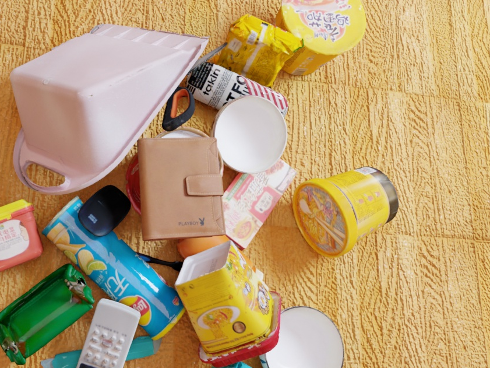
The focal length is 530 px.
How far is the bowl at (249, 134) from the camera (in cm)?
79.2
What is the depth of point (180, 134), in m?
0.704
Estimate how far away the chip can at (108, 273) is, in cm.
72.2
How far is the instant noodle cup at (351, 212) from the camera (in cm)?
79.6
